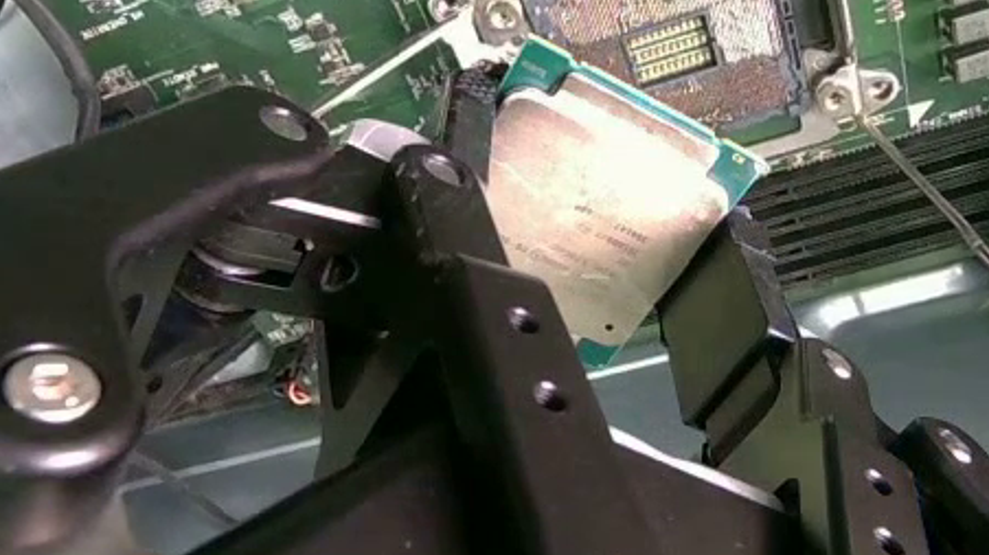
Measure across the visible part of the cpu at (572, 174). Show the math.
True size ≈ 4.3 cm
Endpoints: (497, 112), (683, 267)
Apparent size = √((683 - 497)² + (267 - 112)²) = 242 px
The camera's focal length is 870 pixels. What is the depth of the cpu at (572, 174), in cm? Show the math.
Distance from the camera = focal length × true size / apparent size = 870 × 4.3 / 242 = 15.5 cm
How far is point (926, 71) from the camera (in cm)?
21.5
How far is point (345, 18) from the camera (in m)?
0.21
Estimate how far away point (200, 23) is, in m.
0.21
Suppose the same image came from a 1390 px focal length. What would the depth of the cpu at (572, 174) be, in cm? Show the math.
Distance from the camera = focal length × true size / apparent size = 1390 × 4.3 / 242 = 24.7 cm
